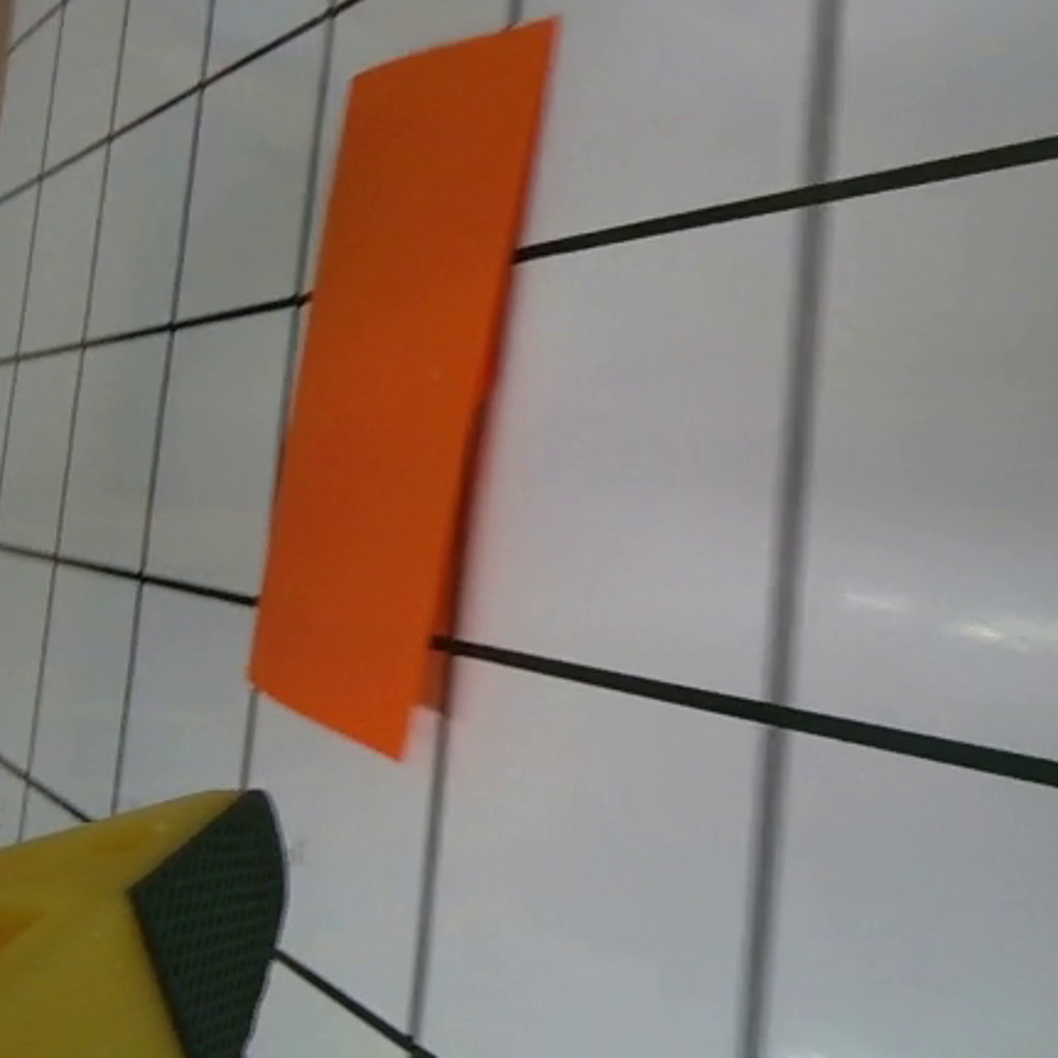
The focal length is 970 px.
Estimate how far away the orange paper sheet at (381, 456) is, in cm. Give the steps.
Actual size ≈ 19.6 cm
Endpoints: (332, 728), (456, 45)
Size in the image = sqrt((456 - 332)^2 + (728 - 45)^2) = 694 px
Depth = focal length * actual size / size in the image = 970 * 19.6 / 694 = 27.4 cm
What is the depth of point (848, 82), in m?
0.186
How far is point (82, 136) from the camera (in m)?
0.487
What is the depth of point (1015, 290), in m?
0.160
